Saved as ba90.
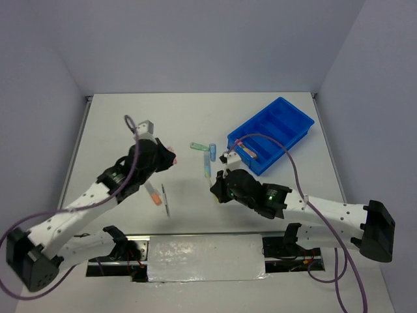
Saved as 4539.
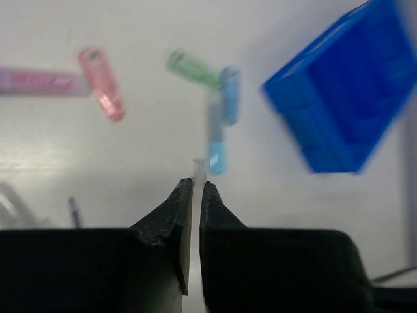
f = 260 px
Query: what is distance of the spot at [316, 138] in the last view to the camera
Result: 406 mm.
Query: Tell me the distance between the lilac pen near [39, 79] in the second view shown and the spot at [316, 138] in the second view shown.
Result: 378 mm.
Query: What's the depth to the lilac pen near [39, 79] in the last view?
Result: 256 mm.
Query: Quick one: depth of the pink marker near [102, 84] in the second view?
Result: 289 mm.
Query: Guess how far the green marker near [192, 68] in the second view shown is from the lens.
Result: 347 mm.
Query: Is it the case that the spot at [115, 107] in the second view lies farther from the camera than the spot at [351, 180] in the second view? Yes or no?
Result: No.
